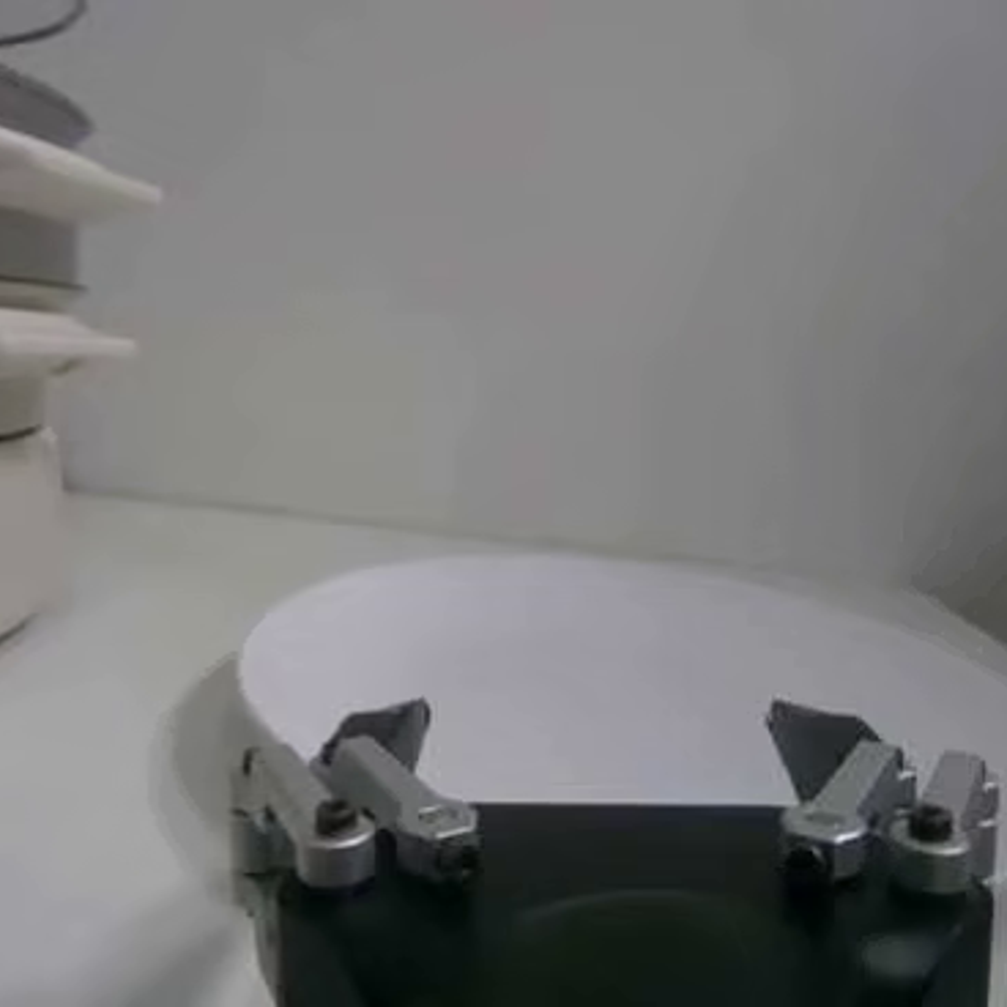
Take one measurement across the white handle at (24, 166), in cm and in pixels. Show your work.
Actual span ≈ 2.5 cm
Edges: (16, 208), (31, 138)
Span in the image = √((31 − 16)² + (208 − 138)²) = 72 px
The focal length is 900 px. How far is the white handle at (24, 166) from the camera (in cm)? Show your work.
Distance = focal length × actual span / span in the image = 900 × 2.5 / 72 = 31.2 cm
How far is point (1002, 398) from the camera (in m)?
0.703
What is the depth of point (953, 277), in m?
0.678
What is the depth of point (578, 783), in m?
0.320
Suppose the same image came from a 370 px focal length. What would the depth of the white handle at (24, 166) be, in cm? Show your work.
Distance = focal length × actual span / span in the image = 370 × 2.5 / 72 = 12.8 cm
